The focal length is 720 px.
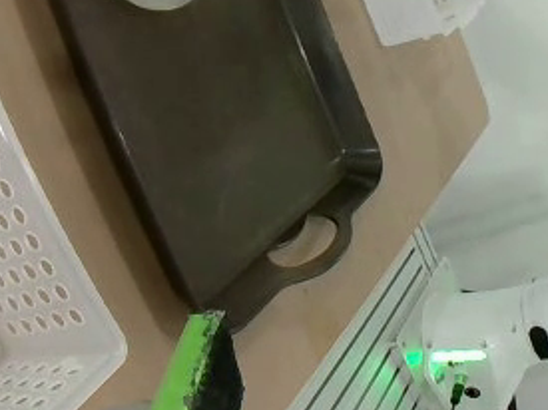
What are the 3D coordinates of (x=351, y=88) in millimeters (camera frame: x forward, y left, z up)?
(623, -67, 102)

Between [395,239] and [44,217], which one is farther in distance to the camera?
[395,239]

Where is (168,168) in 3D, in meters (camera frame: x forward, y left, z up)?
(0.448, 0.066, 0.022)

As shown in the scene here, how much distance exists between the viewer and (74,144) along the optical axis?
0.394m

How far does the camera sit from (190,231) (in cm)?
45.3

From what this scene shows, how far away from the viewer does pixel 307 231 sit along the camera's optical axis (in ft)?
1.823

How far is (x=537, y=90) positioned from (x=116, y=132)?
1.462m

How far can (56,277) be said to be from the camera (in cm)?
29.6

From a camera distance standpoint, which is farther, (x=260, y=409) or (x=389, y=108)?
(x=389, y=108)

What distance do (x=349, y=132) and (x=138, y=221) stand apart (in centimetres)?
26.2

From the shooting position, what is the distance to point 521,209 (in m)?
1.815

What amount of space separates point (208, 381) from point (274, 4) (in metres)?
0.502

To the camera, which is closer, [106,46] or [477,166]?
[106,46]

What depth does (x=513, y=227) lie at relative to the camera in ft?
6.052

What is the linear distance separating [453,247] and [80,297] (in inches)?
68.22

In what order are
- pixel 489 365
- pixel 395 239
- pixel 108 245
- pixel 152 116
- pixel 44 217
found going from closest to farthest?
pixel 44 217
pixel 108 245
pixel 152 116
pixel 395 239
pixel 489 365

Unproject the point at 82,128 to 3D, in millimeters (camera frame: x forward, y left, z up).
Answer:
(401, 109, 41)

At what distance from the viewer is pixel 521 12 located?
1.569 metres

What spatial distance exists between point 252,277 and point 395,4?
0.384 m

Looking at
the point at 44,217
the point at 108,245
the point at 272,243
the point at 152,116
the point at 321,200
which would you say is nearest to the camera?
the point at 44,217

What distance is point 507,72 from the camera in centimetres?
165.7

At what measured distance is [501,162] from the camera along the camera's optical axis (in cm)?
177.8

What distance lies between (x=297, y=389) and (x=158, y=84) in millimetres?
231
